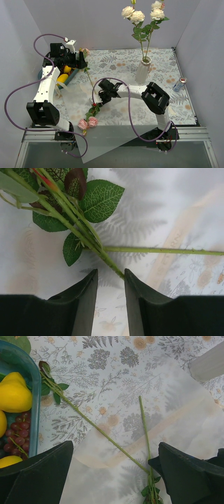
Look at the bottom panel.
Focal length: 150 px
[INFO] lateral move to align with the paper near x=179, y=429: Right 7.8 in
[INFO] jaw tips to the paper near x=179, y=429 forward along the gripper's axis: 8.1 in
